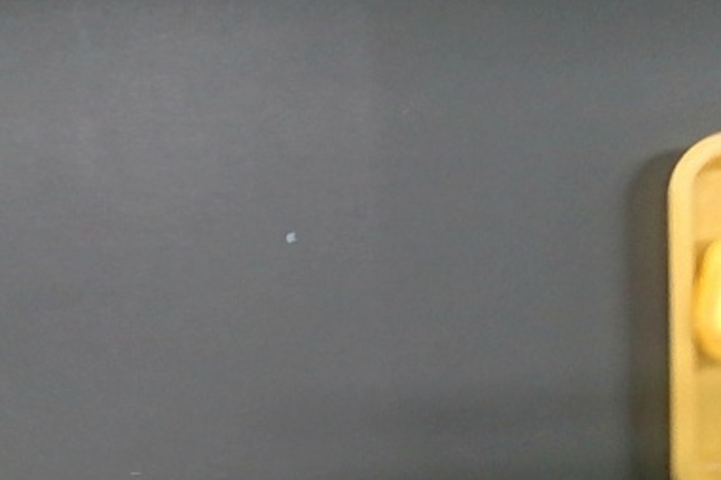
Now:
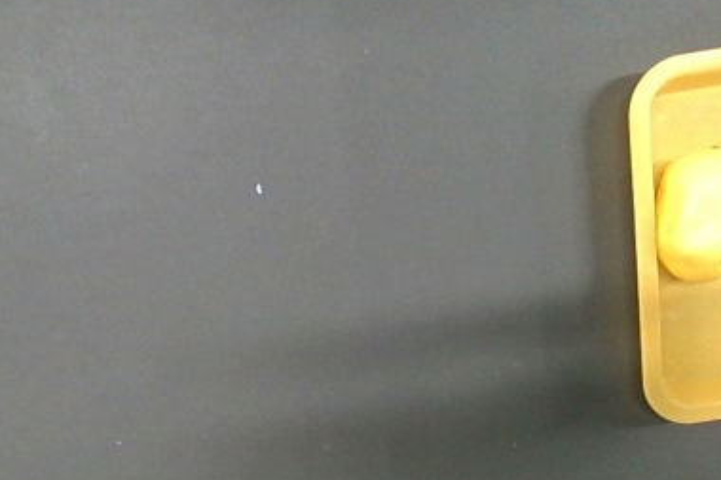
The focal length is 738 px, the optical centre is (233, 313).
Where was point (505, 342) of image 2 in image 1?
[530, 410]
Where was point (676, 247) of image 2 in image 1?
[715, 328]
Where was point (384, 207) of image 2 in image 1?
[413, 264]
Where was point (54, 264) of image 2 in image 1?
[89, 294]
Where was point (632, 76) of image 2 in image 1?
[677, 151]
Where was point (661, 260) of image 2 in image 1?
[698, 341]
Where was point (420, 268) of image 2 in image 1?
[446, 327]
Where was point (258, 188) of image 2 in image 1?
[290, 237]
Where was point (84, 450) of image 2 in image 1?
[102, 476]
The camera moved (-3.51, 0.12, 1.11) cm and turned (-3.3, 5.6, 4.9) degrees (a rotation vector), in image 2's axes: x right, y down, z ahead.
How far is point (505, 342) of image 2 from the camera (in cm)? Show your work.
Match in image 1: (530, 410)
Lens distortion: small
Corrected for the turn = (530, 410) rotated by (3.3, -5.6, -4.9) degrees = (453, 343)
Disparity in x = 453 − 505 = -52 px
Pixels from centre = 453 − 233 = 220 px
Depth = (focal length × move right − pixels from centre × move ahead) / disparity = (738 × (-3.51) − 220 × 1.11) / (-52) = (-2590.38 − 244.2) / (-52) = -2834.58 / (-52) = 54.5 cm
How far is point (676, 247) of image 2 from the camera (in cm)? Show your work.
Match in image 1: (715, 328)
Lens distortion: small
Corrected for the turn = (715, 328) rotated by (3.3, -5.6, -4.9) degrees = (617, 250)
Disparity in x = 617 − 676 = -59 px
Pixels from centre = 617 − 233 = 384 px
Depth = (focal length × move right − pixels from centre × move ahead) / disparity = (738 × (-3.51) − 384 × 1.11) / (-59) = (-2590.38 − 426.24) / (-59) = -3016.62 / (-59) = 51.1 cm
